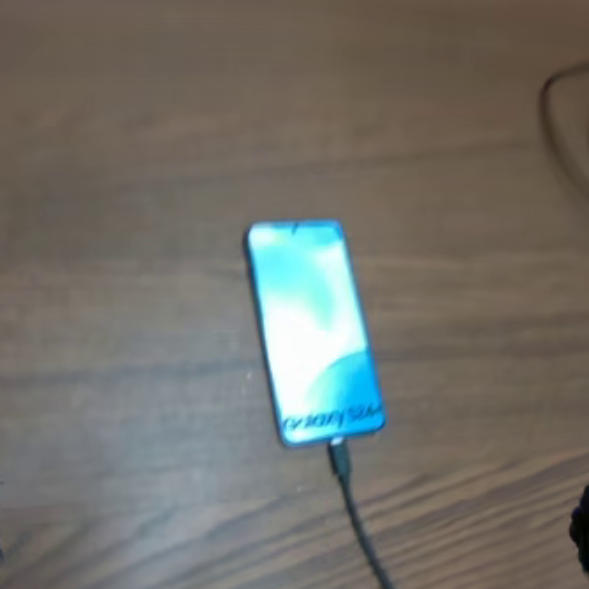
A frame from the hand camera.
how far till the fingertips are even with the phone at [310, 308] Approximately 29.4 cm.
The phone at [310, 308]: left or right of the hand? I'd say right.
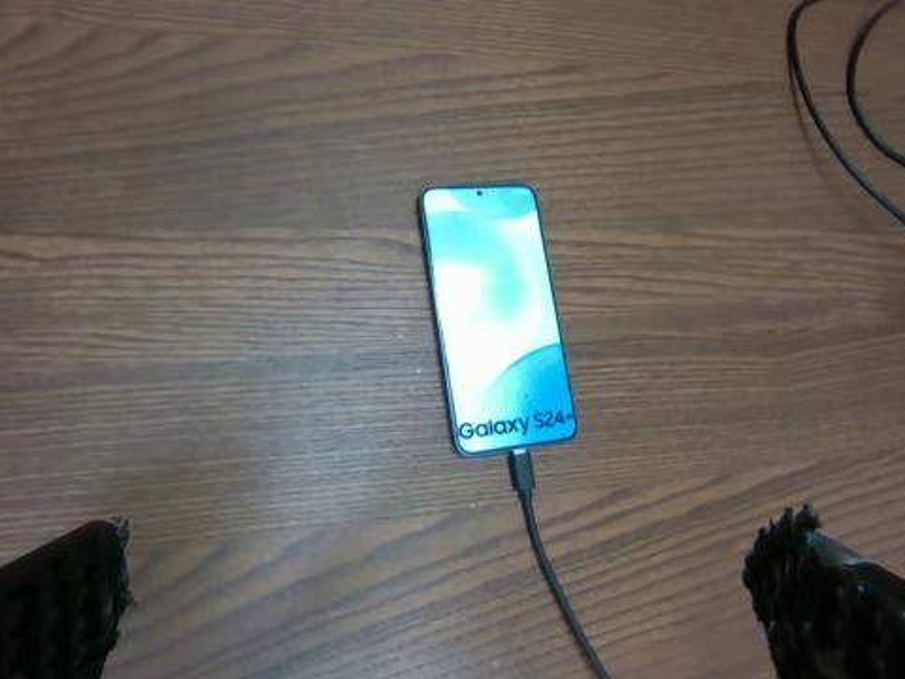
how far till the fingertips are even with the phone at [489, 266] Approximately 27.6 cm.
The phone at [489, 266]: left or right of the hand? I'd say right.
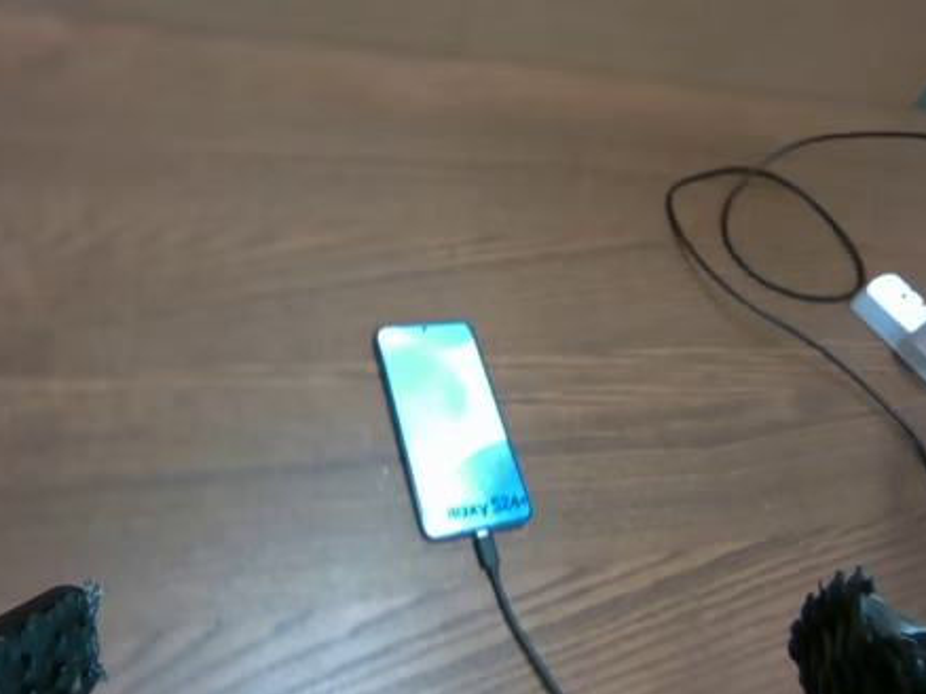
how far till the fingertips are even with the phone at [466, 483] Approximately 30.2 cm.
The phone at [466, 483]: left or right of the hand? I'd say right.
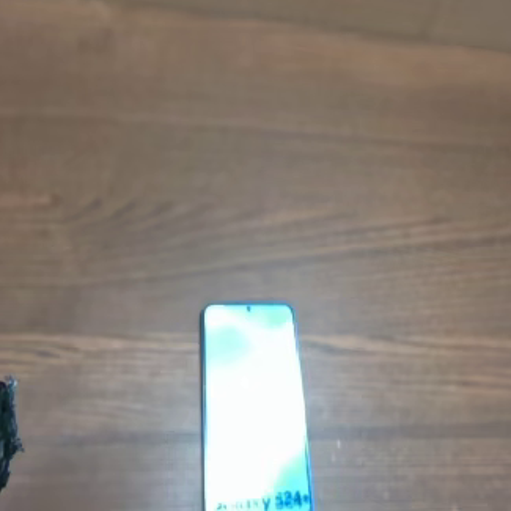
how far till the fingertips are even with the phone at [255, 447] Approximately 19.4 cm.
